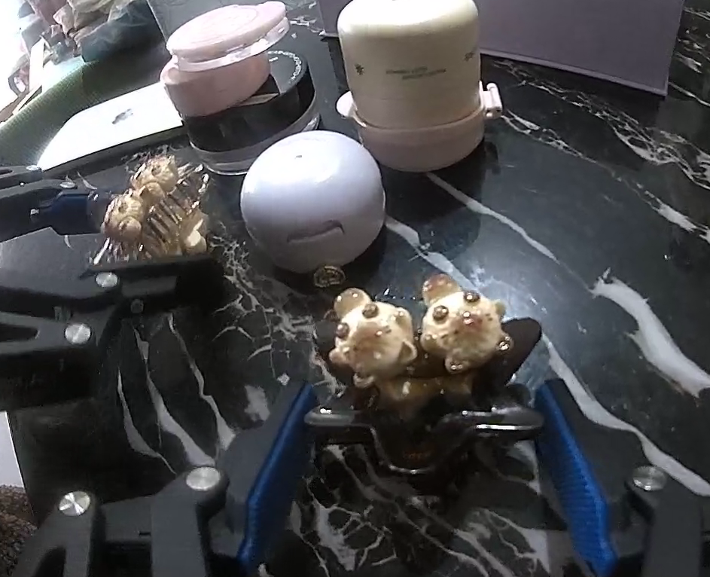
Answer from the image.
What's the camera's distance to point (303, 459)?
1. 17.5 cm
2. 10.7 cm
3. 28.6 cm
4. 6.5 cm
2.
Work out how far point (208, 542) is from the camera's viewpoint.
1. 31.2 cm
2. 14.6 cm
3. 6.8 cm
3.
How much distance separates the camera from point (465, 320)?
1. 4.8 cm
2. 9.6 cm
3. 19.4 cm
2.
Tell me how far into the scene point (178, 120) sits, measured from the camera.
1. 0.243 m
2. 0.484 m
1.
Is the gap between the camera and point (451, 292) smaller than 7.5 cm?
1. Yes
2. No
2.
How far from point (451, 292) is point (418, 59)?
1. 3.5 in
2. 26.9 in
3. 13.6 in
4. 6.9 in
1.
